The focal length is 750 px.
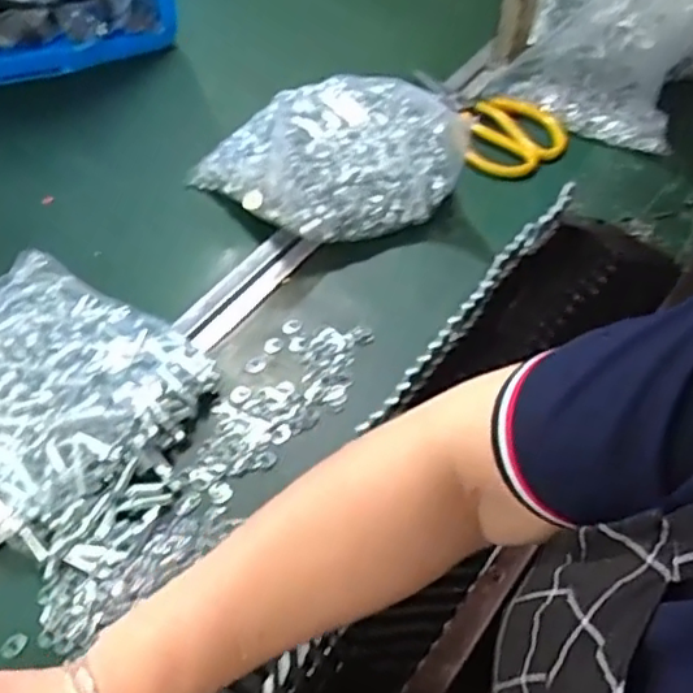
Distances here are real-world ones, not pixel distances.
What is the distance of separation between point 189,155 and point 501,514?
1.710ft

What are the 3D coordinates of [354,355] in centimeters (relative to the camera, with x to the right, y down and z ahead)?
(0.5, 0.7, 61.5)

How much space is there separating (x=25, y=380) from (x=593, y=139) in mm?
593

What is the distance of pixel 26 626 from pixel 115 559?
6.9 centimetres

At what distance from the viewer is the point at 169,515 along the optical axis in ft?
1.71

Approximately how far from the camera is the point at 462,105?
79.5 centimetres

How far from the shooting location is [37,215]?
0.72 m

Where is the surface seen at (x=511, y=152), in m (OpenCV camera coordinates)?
(0.162, -0.194, 0.774)

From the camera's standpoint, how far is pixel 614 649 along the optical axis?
0.852ft

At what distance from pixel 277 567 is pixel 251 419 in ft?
0.72

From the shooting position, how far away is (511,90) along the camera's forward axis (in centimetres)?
82.9

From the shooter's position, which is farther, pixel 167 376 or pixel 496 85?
pixel 496 85

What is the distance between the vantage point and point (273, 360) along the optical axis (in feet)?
1.99

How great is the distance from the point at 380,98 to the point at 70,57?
380mm

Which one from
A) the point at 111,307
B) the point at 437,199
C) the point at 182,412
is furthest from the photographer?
the point at 437,199

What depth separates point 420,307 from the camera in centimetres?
65.4

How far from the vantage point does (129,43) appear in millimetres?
843

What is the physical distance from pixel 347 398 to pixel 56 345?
0.24 m

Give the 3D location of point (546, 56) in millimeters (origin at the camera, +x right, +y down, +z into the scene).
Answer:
(204, -300, 806)

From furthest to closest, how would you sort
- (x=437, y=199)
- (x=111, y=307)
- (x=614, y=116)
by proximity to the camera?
(x=614, y=116) → (x=437, y=199) → (x=111, y=307)

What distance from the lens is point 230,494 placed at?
533 mm

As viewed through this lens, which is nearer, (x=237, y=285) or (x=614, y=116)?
(x=237, y=285)

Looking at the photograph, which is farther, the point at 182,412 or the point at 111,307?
the point at 111,307
